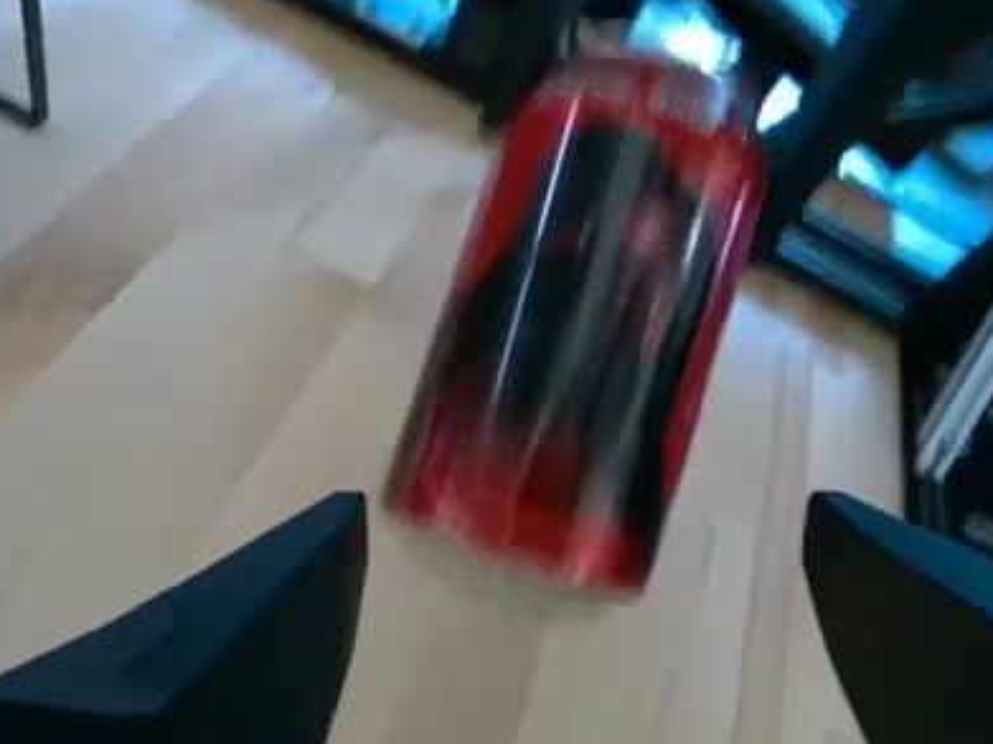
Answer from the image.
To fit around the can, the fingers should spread 5.9 cm.
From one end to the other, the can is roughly 11.2 cm.
